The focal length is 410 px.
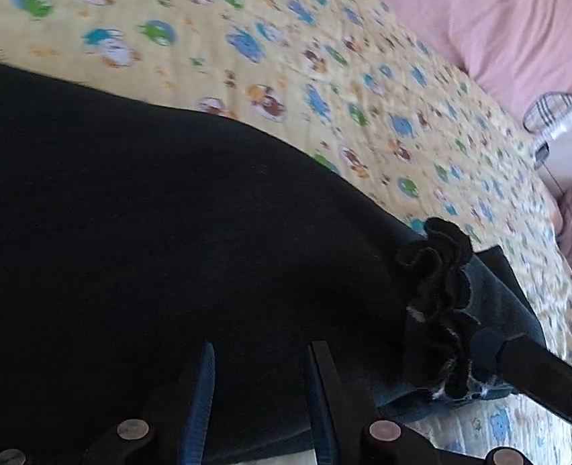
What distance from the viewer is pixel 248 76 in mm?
284

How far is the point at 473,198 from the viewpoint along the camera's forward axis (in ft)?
1.54

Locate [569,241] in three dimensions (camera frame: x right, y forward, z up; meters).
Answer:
(1.198, 1.442, -0.031)

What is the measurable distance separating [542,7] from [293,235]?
846 millimetres

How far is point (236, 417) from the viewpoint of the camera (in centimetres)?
14.0

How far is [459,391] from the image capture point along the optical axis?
0.627 feet

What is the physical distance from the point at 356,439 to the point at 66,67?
210 mm

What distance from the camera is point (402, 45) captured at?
0.55m

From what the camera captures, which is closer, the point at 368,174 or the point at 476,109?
the point at 368,174

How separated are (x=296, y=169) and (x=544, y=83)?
0.91 metres

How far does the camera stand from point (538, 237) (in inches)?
24.96

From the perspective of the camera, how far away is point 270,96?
29.2cm

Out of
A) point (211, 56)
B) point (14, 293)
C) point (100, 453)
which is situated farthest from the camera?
point (211, 56)

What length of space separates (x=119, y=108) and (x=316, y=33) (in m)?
0.30

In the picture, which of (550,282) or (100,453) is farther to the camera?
(550,282)

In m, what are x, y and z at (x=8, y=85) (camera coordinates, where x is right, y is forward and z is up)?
(-0.109, 0.129, 0.060)

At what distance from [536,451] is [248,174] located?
0.37 m

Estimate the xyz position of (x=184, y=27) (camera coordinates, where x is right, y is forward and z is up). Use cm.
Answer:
(-6.9, 25.9, 14.5)

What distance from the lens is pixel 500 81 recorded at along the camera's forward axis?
2.515 feet

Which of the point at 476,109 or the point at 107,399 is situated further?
the point at 476,109

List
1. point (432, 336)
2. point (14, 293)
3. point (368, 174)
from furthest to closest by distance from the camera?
point (368, 174), point (432, 336), point (14, 293)

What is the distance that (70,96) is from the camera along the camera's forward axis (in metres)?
0.15

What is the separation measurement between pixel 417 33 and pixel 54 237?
0.70m
